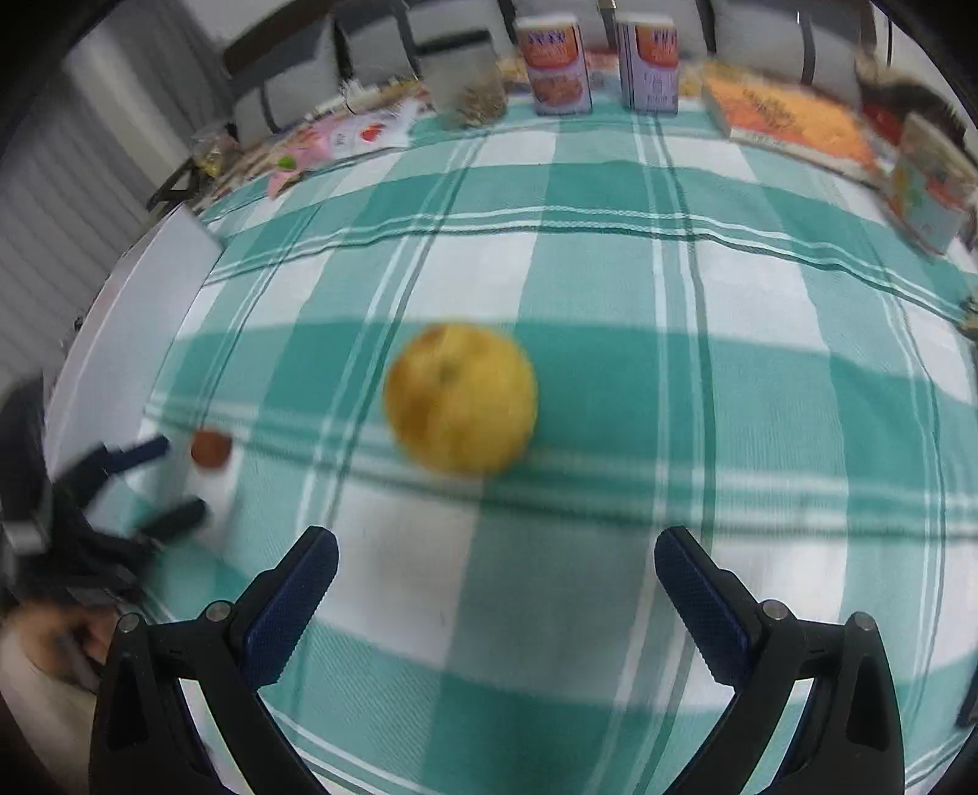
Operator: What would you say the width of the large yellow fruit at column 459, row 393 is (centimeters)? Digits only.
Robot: 5.9
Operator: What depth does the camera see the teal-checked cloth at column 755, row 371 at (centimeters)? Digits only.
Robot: 15.5
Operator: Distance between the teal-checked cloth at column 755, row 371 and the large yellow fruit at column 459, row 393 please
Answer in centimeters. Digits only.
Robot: 14.6
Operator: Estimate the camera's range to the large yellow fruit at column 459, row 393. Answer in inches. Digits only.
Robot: 5.1
